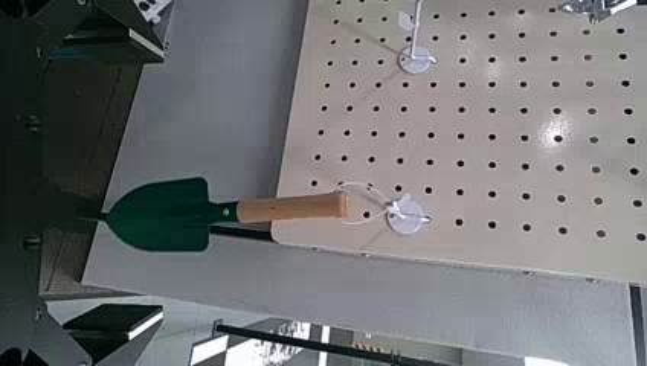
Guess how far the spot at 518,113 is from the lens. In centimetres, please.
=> 32 cm from the camera.
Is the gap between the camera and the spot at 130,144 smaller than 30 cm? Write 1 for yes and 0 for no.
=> 0
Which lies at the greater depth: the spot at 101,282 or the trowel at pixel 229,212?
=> Farther: the spot at 101,282
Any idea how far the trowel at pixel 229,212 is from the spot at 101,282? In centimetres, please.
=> approx 26 cm
